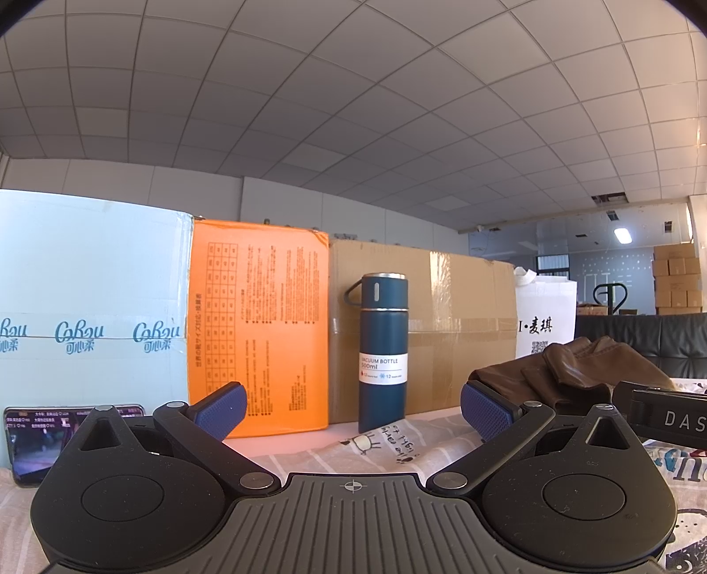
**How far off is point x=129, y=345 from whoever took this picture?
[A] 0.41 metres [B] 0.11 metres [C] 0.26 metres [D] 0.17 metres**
[C] 0.26 metres

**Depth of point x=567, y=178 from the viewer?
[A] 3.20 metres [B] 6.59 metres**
[A] 3.20 metres

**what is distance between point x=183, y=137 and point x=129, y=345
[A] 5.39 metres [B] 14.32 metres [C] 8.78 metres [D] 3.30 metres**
[D] 3.30 metres

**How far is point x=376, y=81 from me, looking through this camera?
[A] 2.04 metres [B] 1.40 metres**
[A] 2.04 metres

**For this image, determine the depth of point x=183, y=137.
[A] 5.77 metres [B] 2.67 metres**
[B] 2.67 metres

